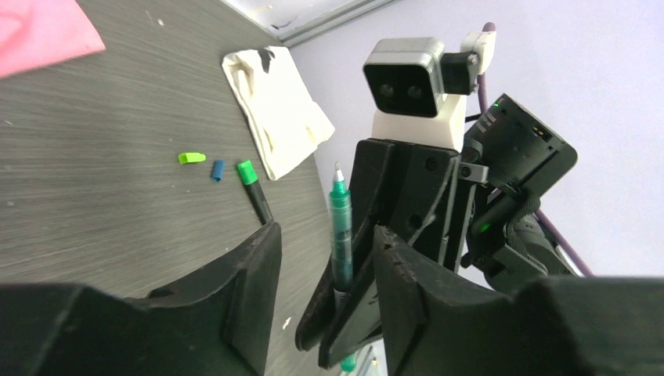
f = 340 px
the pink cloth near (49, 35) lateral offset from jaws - 24.0 cm to the left
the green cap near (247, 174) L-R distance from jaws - 12.3 cm to the left
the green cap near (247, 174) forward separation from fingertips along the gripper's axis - 26.1 cm
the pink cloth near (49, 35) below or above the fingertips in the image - above
